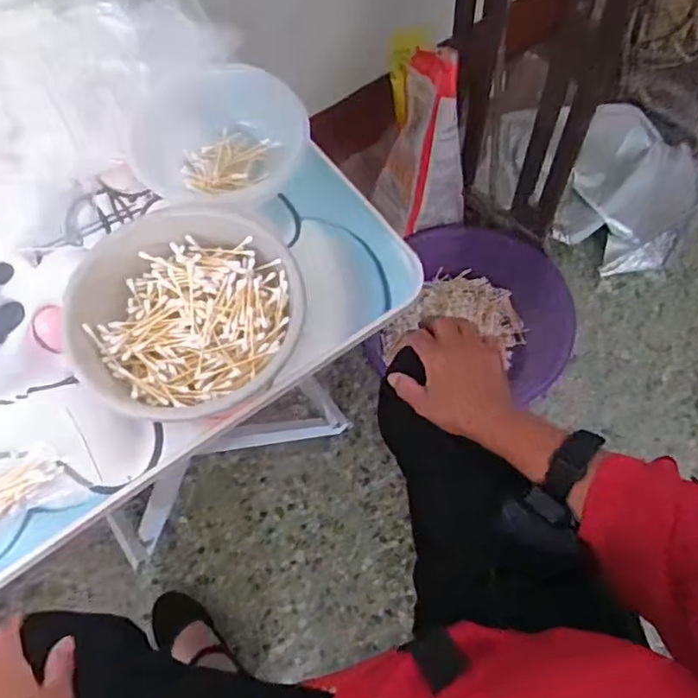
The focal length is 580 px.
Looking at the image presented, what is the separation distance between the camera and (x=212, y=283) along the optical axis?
520 millimetres

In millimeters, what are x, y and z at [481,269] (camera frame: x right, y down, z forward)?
(254, -151, 1108)

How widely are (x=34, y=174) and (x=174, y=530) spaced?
1.896 ft

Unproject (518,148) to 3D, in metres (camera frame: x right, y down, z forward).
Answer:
(0.267, -0.312, 0.914)

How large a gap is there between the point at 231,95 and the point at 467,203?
1.859 ft

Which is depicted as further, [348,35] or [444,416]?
[348,35]

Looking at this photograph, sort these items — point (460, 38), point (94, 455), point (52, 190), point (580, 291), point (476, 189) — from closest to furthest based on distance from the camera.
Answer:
point (94, 455) → point (52, 190) → point (460, 38) → point (476, 189) → point (580, 291)

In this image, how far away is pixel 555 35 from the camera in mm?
753

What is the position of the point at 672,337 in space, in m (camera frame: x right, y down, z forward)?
(0.610, -0.021, 1.067)

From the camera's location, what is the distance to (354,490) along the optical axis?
3.250 ft

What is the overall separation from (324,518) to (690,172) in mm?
964

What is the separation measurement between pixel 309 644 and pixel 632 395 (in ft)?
2.291

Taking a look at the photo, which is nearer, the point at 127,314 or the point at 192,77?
the point at 127,314

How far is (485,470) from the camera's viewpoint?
1.622 feet

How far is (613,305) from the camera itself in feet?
3.709

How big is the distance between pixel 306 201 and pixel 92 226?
21.1 cm

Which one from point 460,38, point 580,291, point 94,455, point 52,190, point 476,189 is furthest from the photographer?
point 580,291

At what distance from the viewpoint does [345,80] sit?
1155 millimetres

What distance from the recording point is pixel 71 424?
0.500 meters

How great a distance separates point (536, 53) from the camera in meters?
0.785

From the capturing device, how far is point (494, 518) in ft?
1.605

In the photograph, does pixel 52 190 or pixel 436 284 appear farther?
pixel 436 284

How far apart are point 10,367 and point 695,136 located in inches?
49.12
